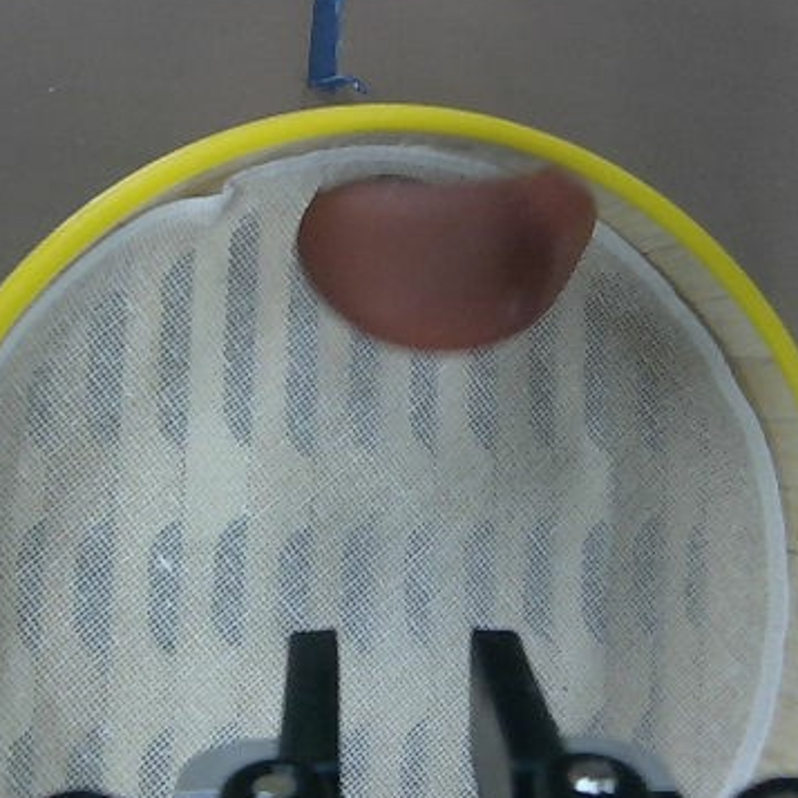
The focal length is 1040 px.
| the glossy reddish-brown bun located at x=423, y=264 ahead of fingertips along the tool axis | 4.7 in. |
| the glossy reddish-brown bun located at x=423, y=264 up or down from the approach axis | Up. |
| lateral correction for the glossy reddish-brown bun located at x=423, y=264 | Right. |
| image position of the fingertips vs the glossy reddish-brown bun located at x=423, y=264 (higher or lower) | Lower. |
